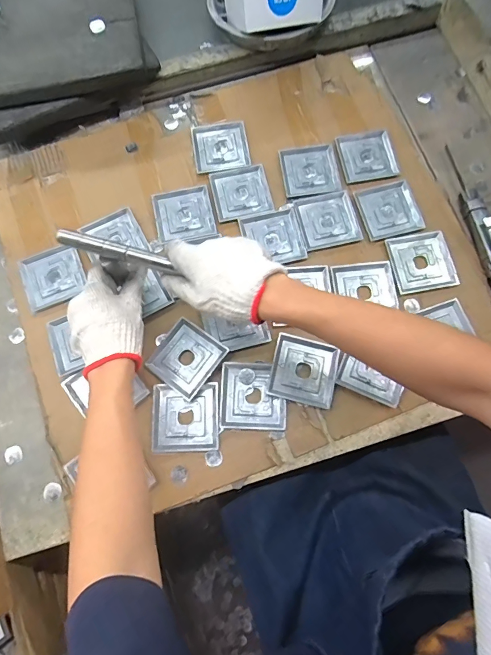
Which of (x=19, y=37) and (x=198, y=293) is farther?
(x=19, y=37)

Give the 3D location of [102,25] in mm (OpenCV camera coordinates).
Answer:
(-231, -486, 622)

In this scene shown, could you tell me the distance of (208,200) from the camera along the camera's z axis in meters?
0.62

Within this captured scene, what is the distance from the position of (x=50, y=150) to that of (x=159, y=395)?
0.46 metres

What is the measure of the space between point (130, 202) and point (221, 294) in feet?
1.04

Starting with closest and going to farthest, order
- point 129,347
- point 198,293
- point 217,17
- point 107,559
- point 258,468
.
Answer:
point 107,559 → point 198,293 → point 129,347 → point 258,468 → point 217,17

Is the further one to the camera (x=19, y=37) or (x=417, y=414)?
(x=19, y=37)

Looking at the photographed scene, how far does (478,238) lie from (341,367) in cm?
29.2

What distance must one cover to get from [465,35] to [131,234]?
0.69 m

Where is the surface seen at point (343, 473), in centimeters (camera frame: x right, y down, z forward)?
(14.0, 20.9, 55.2)

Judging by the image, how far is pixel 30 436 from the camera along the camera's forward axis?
53.2 cm

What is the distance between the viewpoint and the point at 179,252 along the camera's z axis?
43.0 centimetres

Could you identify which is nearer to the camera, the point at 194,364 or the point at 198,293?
the point at 198,293

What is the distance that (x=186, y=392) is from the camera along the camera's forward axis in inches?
20.90

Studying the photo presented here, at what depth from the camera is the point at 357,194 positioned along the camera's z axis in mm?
614

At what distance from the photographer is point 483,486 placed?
661mm

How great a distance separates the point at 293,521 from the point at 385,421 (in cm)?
18.3

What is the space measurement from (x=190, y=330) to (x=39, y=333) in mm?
223

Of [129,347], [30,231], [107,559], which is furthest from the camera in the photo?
[30,231]

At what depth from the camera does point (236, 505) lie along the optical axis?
53.5 cm

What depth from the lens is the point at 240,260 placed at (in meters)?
0.42

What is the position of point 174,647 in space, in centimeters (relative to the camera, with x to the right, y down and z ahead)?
(-5.0, 22.8, 27.5)

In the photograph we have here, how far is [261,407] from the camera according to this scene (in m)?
0.53
